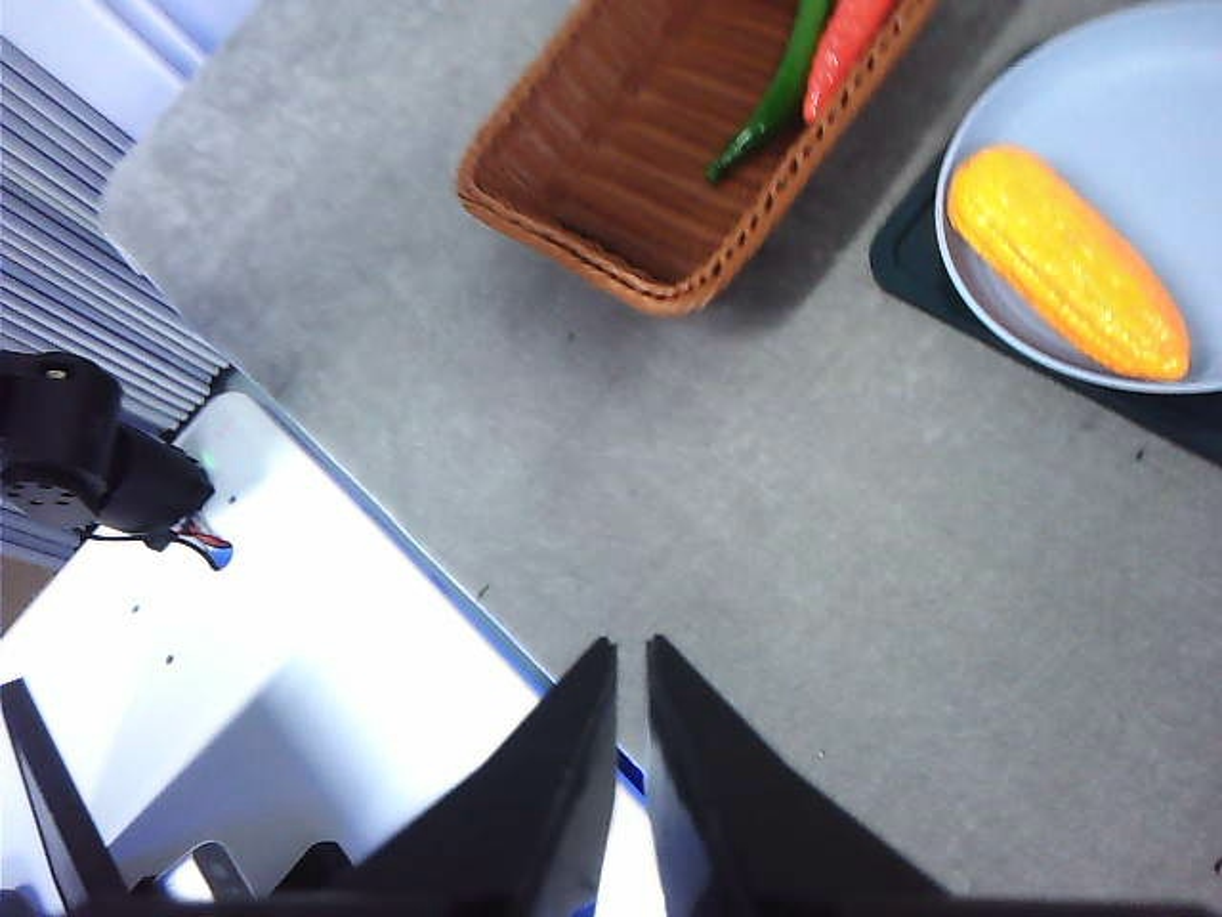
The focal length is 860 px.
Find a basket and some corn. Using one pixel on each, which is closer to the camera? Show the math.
Basket: at (611, 172), depth ≈ 53.8 cm
Corn: at (1070, 262), depth ≈ 37.4 cm
Depths: 37.4 < 53.8
Closer to the camera: corn
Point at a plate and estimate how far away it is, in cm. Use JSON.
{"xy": [1127, 77], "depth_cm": 42.9}
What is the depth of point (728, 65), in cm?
53.2
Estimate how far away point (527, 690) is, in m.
0.451
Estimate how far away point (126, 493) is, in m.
0.519
